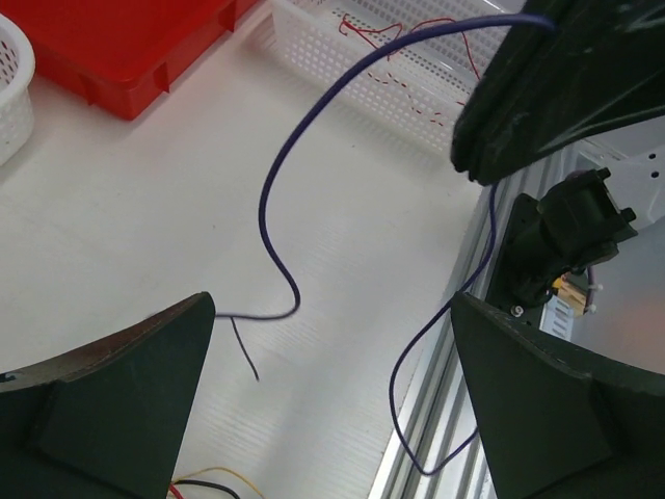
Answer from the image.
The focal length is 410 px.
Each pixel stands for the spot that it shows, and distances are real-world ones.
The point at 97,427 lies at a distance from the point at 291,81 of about 54.2 cm.
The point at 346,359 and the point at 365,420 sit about 6.0 cm from each other.
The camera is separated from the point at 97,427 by 7.9 cm.
